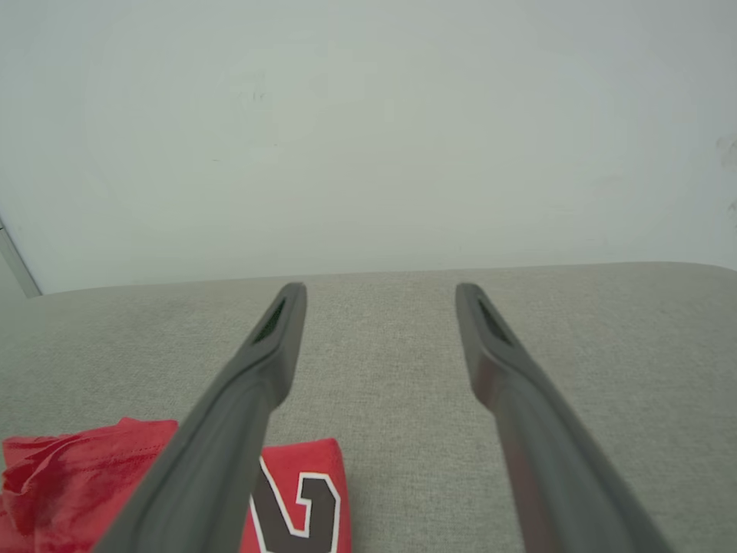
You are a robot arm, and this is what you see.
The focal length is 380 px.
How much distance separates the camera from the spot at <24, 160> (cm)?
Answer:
Depth: 74.9 cm.
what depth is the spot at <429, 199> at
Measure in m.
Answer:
Estimated at 0.640 m.
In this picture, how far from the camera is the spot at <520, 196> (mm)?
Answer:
Somewhere near 613 mm.
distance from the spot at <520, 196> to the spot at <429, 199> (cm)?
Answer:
Straight line: 14.8 cm.
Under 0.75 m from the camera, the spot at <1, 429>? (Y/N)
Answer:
Y
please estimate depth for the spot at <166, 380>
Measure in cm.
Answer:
34.5 cm.
